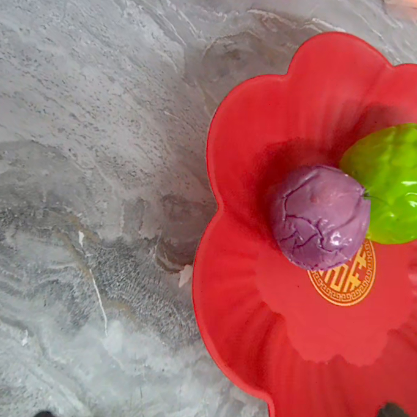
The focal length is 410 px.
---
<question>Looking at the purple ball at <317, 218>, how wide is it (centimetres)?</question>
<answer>5.5 cm.</answer>
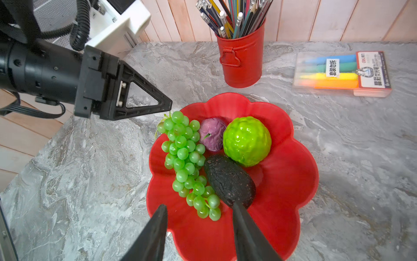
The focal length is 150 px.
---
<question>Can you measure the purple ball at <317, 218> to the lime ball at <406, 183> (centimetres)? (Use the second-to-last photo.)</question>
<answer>6.0 cm.</answer>
